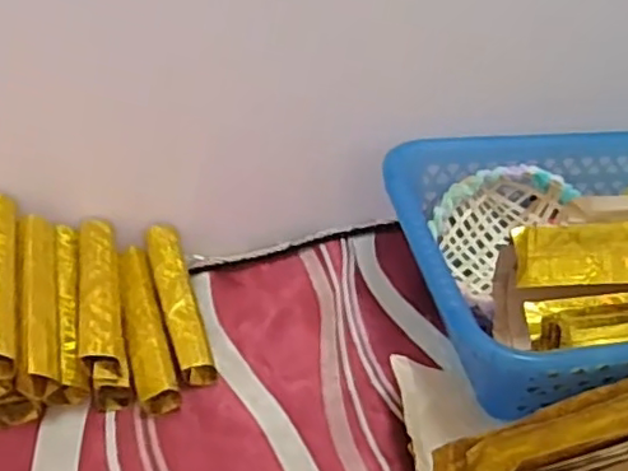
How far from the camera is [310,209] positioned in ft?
2.117

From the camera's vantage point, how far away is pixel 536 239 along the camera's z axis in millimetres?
444

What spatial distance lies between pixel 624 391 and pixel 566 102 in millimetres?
332

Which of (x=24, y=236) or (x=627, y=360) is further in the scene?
(x=24, y=236)

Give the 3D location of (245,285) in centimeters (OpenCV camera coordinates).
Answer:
(-4.9, 3.7, 55.5)

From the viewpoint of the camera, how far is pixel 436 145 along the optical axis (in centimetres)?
55.1

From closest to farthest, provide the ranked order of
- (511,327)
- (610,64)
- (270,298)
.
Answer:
(511,327)
(270,298)
(610,64)

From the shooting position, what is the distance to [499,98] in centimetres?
63.3

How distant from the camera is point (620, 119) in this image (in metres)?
0.620

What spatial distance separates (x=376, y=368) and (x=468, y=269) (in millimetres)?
115

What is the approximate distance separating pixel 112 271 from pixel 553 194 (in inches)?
12.45

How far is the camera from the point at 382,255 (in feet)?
1.876

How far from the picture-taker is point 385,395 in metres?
0.461

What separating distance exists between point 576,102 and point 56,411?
46.5cm

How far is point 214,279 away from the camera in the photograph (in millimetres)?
557

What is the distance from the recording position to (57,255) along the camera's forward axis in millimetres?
512

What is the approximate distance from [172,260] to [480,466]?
265mm

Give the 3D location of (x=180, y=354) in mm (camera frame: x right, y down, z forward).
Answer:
(-82, 74, 470)

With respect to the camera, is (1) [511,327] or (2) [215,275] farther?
(2) [215,275]

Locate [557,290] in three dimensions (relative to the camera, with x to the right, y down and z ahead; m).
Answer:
(0.149, 0.034, 0.445)

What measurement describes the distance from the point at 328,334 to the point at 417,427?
0.380 feet

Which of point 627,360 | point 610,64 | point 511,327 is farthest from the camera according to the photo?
point 610,64
